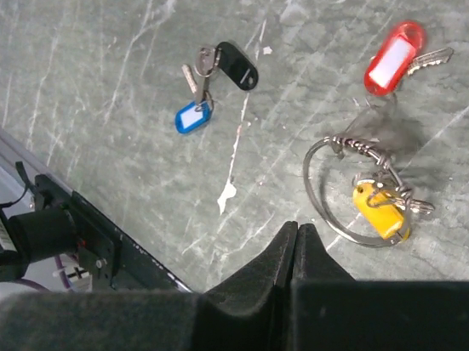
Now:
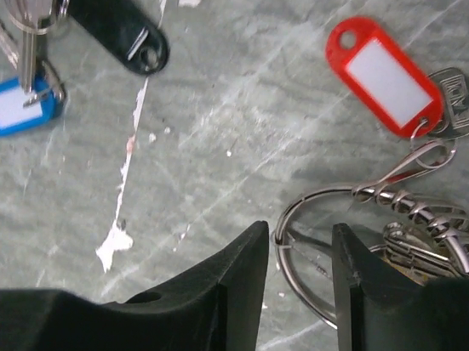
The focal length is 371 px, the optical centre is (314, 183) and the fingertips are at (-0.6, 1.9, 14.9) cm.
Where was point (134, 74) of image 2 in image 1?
[243, 91]
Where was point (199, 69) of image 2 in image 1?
[271, 83]
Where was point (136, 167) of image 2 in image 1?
[241, 142]
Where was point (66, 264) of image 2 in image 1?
[202, 212]
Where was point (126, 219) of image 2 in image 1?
[234, 176]
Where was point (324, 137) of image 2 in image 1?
[329, 110]
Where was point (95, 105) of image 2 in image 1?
[225, 110]
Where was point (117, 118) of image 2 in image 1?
[234, 116]
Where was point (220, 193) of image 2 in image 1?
[279, 152]
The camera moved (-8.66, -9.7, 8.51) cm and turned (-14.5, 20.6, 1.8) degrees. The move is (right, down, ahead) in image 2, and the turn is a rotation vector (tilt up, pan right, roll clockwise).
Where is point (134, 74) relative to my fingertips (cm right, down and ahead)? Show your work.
Match in image 1: (243, 91)
Lens distortion: small
Corrected for the turn = (243, 91) rotated by (14.5, -20.6, -1.8) degrees = (62, -39)
Disparity in y = -39 - 74 = -113 px
Pixels from centre = -39 - 183 = -222 px
Depth = (focal length * move down - pixels from centre * move ahead) / disparity = (371 * (-9.7) - (-222) * 8.51) / (-113) = (-3598.7 - (-1889.22)) / (-113) = -1709.48 / (-113) = 15.1 cm
Right of the camera = (x - centre x) * depth / focal length = (134 - 314) * 15.1 / 371 = -7.3 cm
Down from the camera = (y - centre y) * depth / focal length = (74 - 183) * 15.1 / 371 = -4.4 cm
Offset = (right, down, depth) - fingertips = (-7.3, -4.4, 15.1) - (-0.6, 1.9, 14.9) = (-6.7, -6.3, 0.2) cm
Between the fingers? no
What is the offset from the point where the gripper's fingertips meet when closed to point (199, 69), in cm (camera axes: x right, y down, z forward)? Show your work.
Match in image 1: (271, 83)
Lens distortion: small
Corrected for the turn = (271, 83) rotated by (14.5, -20.6, -1.8) degrees = (102, -46)
Disparity in y = -46 - 69 = -115 px
Pixels from centre = -46 - 183 = -229 px
Depth = (focal length * move down - pixels from centre * move ahead) / disparity = (371 * (-9.7) - (-229) * 8.51) / (-115) = (-3598.7 - (-1948.79)) / (-115) = -1649.91 / (-115) = 14.3 cm
Right of the camera = (x - centre x) * depth / focal length = (199 - 314) * 14.3 / 371 = -4.4 cm
Down from the camera = (y - centre y) * depth / focal length = (69 - 183) * 14.3 / 371 = -4.4 cm
Offset = (right, down, depth) - fingertips = (-4.4, -4.4, 14.3) - (-0.6, 1.9, 14.9) = (-3.8, -6.3, -0.6) cm
Between the fingers? no
